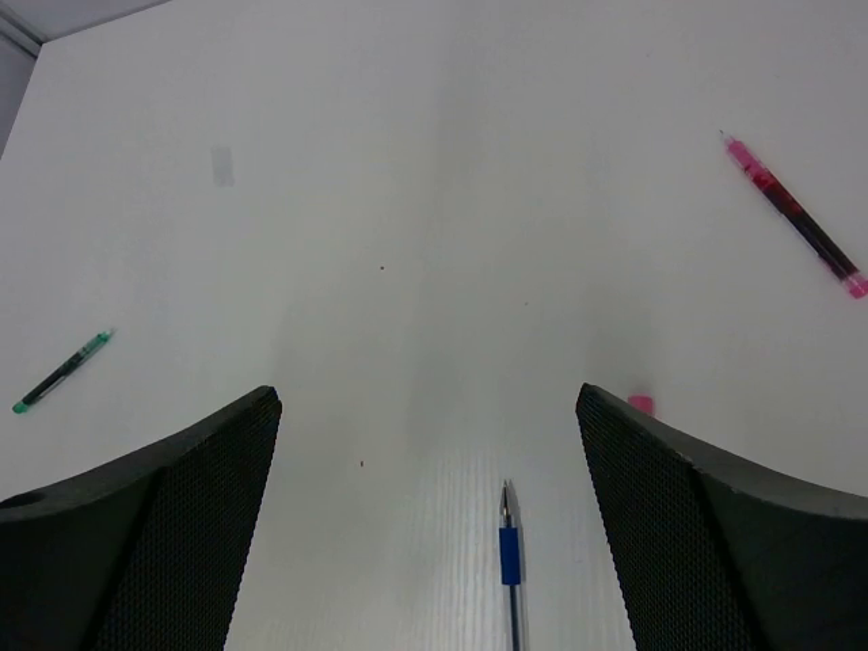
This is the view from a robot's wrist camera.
find the forward offset of the pink cap at x=857, y=285 from the fingertips along the approach axis
Report lengths in meters.
0.107
Which way should the end effector shift to line up with the pink cap at x=857, y=285, left or right?
right
How far is the blue pen from the end of the gripper fingers (meters)?
0.179
